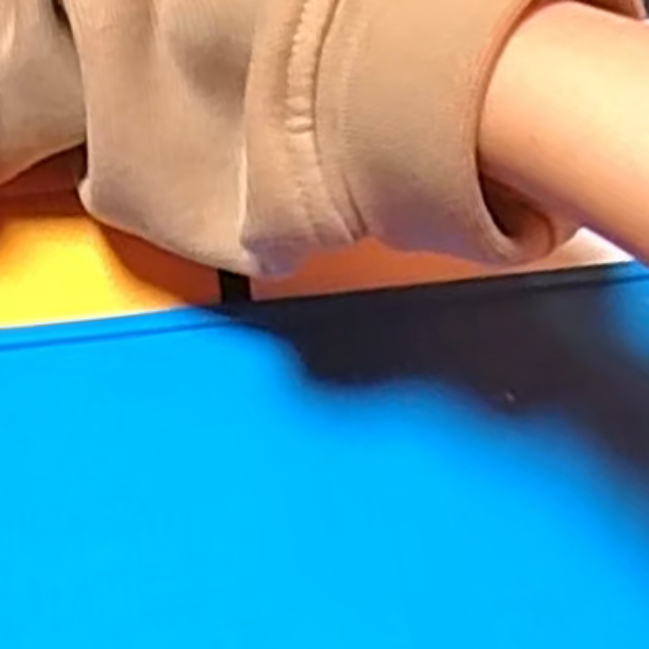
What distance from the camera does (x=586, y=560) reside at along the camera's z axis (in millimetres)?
280

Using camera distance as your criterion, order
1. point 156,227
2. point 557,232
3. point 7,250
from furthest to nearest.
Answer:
point 7,250 > point 156,227 > point 557,232

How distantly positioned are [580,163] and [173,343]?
0.437 ft

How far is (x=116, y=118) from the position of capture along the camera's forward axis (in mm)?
266

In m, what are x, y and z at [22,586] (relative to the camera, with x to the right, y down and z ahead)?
(-0.069, 0.060, 0.276)

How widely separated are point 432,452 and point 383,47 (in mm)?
111

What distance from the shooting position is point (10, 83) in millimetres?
281

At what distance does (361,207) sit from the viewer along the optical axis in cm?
23.8

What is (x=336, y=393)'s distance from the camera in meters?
0.30

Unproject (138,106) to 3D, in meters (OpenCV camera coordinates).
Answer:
(-0.042, -0.049, 0.266)

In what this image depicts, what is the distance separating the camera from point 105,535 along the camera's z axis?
282 millimetres

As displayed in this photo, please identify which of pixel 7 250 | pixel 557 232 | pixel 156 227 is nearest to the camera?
pixel 557 232

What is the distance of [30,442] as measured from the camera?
291 millimetres

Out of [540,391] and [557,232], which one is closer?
[557,232]

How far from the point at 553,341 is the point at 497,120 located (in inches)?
4.18

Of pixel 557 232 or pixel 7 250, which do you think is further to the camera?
pixel 7 250

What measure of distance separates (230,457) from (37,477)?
4.7 cm

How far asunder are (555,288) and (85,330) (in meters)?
0.12

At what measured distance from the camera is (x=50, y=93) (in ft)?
0.92

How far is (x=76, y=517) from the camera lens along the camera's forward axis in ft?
0.93

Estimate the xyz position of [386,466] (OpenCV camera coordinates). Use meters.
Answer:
(0.014, 0.033, 0.291)

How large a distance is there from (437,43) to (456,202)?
0.03 m

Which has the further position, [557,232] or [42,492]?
[42,492]
